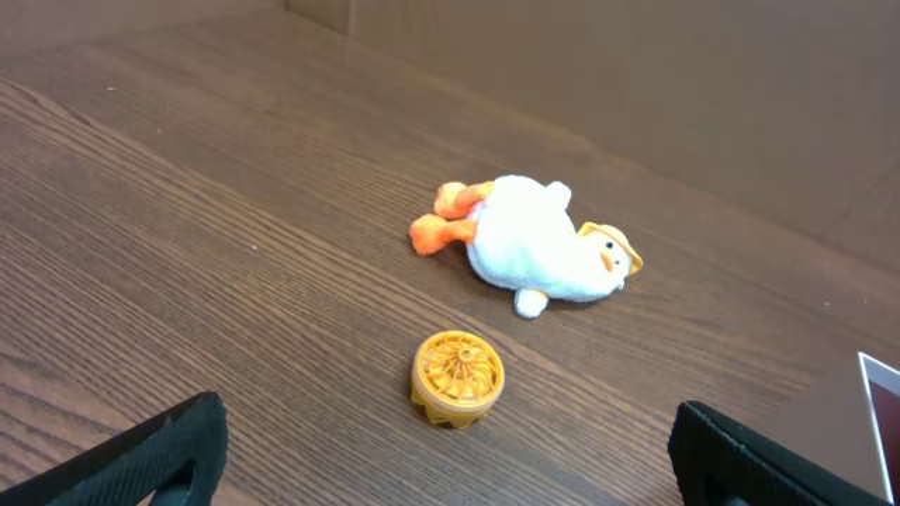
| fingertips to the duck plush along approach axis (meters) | 0.206 |
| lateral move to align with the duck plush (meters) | 0.063 to the right |
